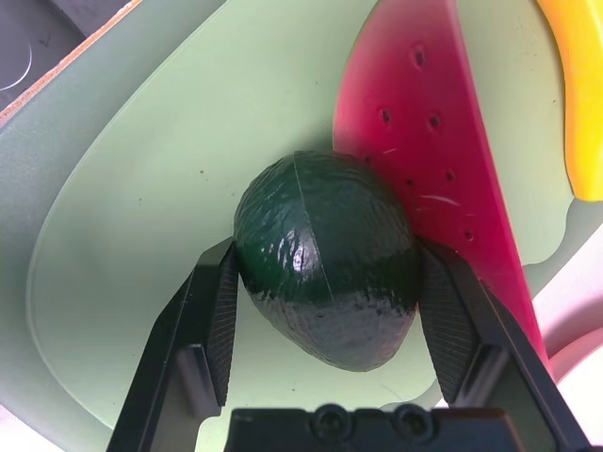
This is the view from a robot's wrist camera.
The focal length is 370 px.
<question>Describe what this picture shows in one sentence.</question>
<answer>A black two-fingered gripper is around a shiny dark green toy fruit resembling an avocado, above a pale green surface with a red toy watermelon slice and part of a curved yellow object nearby.</answer>
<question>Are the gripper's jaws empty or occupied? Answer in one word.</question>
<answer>Occupied</answer>
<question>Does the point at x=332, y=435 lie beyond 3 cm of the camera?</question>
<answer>yes</answer>
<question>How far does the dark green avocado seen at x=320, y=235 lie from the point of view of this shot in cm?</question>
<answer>9.8 cm</answer>
